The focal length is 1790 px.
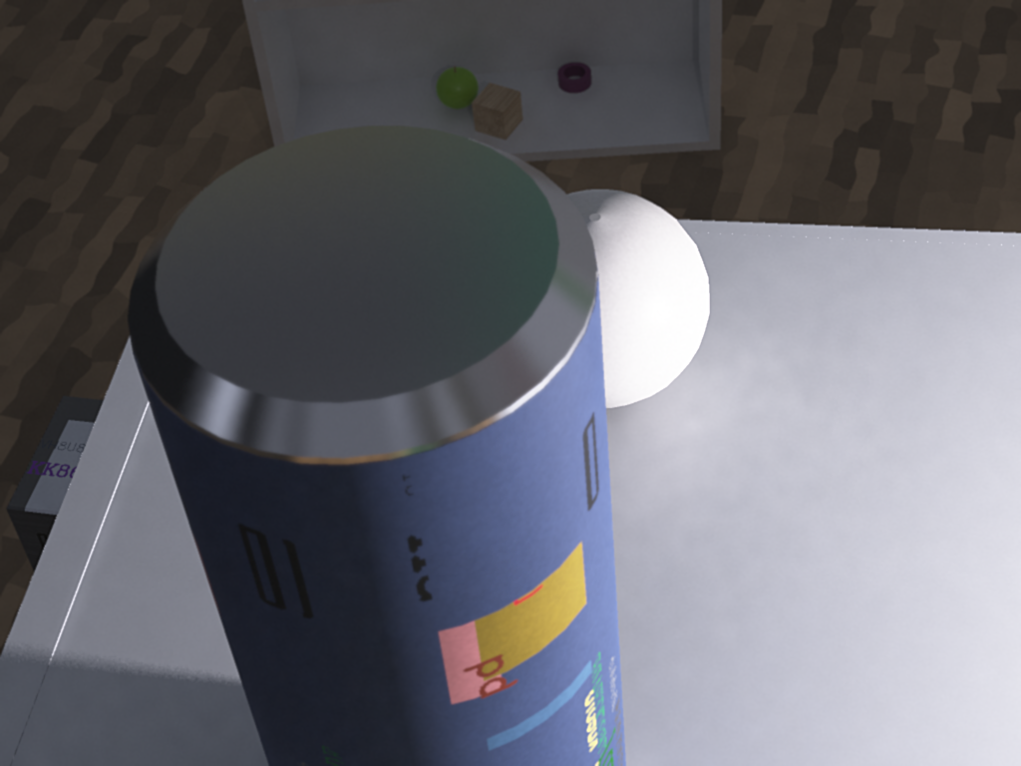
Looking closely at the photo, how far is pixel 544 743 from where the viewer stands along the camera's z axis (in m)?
0.234

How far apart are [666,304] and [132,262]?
7.181ft

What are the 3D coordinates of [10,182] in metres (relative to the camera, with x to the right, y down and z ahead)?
(-0.721, -0.290, 2.589)

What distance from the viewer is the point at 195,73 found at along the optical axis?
2.734 meters

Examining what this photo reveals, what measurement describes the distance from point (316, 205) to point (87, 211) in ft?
7.890

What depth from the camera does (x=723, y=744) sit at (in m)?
0.306

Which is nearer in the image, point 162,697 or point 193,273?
point 193,273

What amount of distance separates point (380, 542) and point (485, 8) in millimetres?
2439

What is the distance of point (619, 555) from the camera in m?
0.336

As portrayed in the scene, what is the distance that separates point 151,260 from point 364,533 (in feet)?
0.133

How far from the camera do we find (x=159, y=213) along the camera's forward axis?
2.515 meters

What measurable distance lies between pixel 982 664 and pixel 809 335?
0.085 m

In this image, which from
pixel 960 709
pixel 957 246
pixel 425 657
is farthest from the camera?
pixel 957 246

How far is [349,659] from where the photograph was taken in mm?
211

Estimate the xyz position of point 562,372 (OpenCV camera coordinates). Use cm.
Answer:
(0.6, -0.1, 19.2)

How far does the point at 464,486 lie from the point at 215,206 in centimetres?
4.5

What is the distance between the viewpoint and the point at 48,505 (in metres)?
0.597

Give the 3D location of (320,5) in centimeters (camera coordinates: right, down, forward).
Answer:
(-24.8, -49.2, 233.9)

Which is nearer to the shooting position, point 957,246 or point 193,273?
point 193,273

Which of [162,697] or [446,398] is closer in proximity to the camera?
[446,398]

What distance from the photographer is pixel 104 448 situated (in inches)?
14.32

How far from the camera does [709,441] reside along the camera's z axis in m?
0.353

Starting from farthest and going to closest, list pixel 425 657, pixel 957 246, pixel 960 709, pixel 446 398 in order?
pixel 957 246, pixel 960 709, pixel 425 657, pixel 446 398
